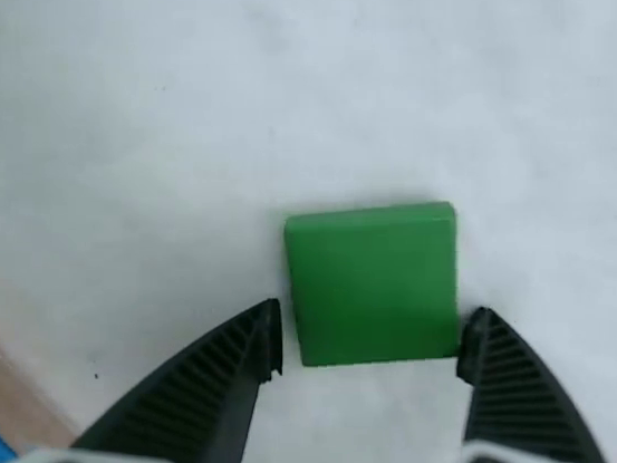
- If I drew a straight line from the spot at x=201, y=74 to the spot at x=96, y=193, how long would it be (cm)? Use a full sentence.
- The direct distance between the spot at x=201, y=74 and the spot at x=96, y=193 works out to 3.7 cm.
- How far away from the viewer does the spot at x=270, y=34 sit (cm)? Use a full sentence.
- The spot at x=270, y=34 appears at a camera distance of 10.1 cm.
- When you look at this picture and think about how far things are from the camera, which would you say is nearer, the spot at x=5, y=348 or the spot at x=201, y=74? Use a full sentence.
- Between the spot at x=201, y=74 and the spot at x=5, y=348, the nearer to the camera turns out to be the spot at x=201, y=74.
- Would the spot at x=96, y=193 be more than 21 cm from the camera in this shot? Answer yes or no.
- no
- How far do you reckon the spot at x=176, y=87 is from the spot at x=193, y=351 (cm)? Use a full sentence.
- The vector from the spot at x=176, y=87 to the spot at x=193, y=351 has a length of 5.4 cm.
